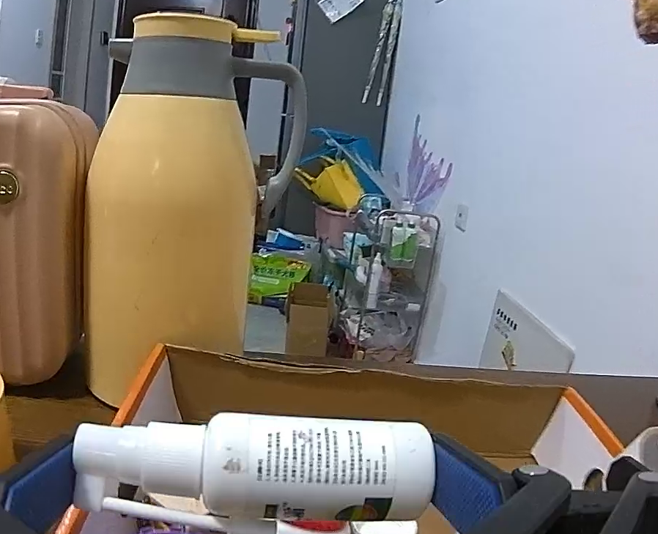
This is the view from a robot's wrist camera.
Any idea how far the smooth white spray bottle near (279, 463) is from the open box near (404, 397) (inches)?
I'd say 11.6in.

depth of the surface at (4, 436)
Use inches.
I'd estimate 10.8in.

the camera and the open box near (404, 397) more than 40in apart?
Nope.

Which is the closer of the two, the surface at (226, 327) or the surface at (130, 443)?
That would be the surface at (130, 443).

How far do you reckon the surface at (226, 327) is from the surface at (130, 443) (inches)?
Around 12.4in.

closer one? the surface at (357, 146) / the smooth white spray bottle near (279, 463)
The smooth white spray bottle near (279, 463) is in front.

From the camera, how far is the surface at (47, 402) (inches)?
I'd estimate 15.7in.

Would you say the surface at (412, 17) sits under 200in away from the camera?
Yep.

